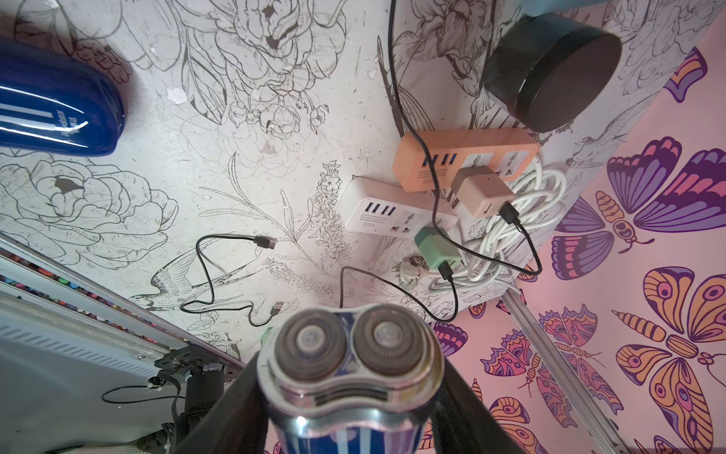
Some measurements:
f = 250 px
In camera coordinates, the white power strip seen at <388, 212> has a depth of 28cm.
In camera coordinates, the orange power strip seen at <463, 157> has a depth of 26cm.
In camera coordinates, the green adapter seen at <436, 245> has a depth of 31cm.
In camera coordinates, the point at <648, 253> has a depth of 42cm.
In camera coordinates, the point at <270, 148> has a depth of 22cm.
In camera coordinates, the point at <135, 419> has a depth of 59cm.
